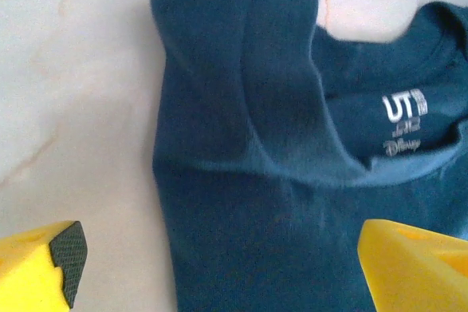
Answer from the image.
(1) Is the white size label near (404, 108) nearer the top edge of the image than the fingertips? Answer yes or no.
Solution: Yes
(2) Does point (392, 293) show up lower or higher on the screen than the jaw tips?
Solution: Lower
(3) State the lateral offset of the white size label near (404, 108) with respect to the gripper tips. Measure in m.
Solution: right 0.082
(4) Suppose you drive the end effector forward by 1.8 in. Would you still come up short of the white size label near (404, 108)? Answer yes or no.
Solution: Yes
